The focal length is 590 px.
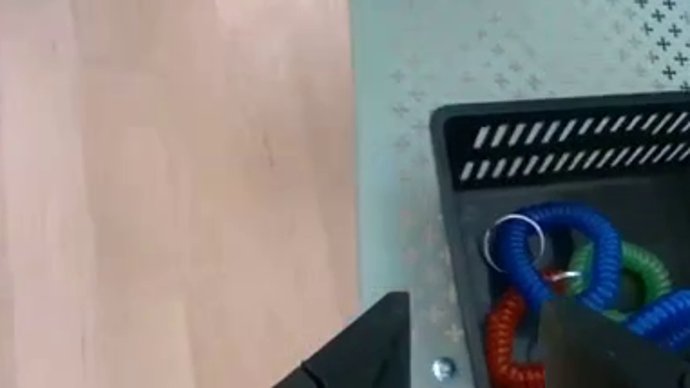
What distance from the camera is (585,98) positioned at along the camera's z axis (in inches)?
7.92

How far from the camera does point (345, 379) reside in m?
0.070

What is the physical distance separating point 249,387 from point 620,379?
1.062 feet

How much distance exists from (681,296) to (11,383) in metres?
0.357

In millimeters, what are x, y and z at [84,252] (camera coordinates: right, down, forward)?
(-158, 37, 384)

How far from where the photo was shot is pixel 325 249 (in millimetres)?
393

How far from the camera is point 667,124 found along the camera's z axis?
21.8 centimetres

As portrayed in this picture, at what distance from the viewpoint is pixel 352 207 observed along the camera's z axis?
1.320 feet

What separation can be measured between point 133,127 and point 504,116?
0.286 m

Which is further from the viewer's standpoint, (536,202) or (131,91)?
(131,91)

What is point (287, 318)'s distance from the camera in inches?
14.87

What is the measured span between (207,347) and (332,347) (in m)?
0.309

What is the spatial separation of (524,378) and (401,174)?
3.74 inches

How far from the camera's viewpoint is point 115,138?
40.8 cm

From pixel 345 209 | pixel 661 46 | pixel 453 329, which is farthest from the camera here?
pixel 345 209

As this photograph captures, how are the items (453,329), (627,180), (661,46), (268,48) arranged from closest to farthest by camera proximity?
(453,329) → (627,180) → (661,46) → (268,48)

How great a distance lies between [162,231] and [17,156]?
101 mm

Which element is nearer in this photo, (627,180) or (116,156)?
(627,180)

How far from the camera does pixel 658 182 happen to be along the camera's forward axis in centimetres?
25.2

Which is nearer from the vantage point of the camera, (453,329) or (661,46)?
(453,329)

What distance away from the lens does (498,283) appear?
23.3 centimetres

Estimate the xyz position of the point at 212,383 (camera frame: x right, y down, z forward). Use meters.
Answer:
(-0.078, 0.114, 0.363)

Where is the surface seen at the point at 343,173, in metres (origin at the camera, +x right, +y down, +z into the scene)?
(0.000, -0.014, 0.410)
